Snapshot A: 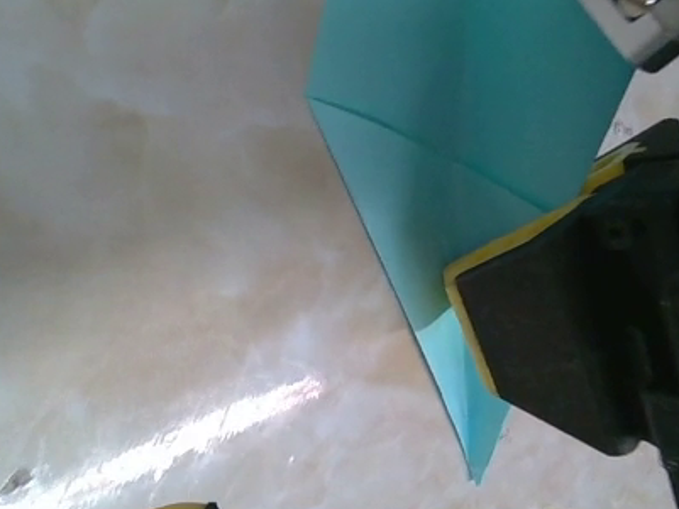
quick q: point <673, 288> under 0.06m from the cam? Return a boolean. false
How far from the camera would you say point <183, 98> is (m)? 0.145m
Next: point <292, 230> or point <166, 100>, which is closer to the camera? point <166, 100>
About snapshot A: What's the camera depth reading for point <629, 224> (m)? 0.126m
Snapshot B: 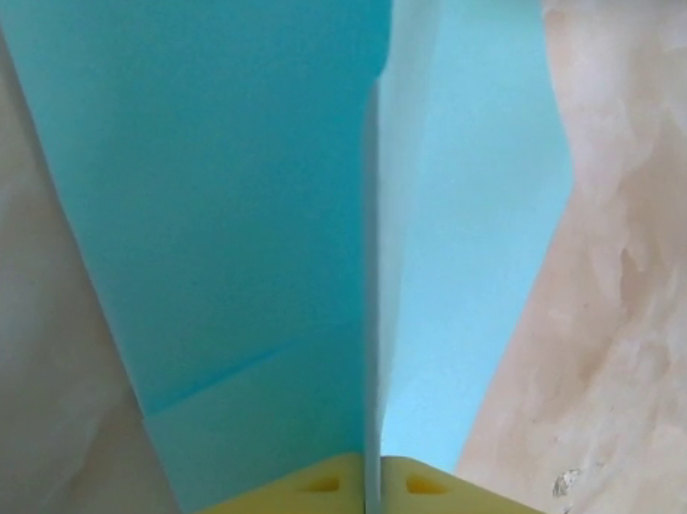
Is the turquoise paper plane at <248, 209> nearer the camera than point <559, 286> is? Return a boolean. true
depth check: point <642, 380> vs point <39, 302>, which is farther point <642, 380>
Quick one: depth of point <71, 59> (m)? 0.077m
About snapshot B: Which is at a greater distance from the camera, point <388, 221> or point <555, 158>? point <555, 158>
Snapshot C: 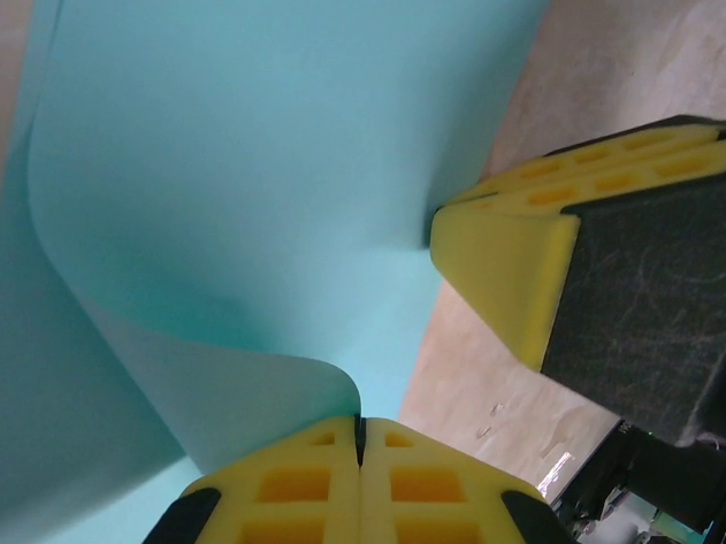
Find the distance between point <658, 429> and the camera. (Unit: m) 0.092m
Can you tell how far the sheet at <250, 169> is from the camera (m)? 0.080m
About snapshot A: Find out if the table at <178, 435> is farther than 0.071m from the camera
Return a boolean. true
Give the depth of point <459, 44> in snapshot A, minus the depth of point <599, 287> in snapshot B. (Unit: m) 0.054m
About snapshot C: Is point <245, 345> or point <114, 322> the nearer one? point <114, 322>
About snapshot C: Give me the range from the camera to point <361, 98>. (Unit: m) 0.091m
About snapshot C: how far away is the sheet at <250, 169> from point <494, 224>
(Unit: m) 0.050m
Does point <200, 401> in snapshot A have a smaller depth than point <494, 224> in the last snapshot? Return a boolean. false
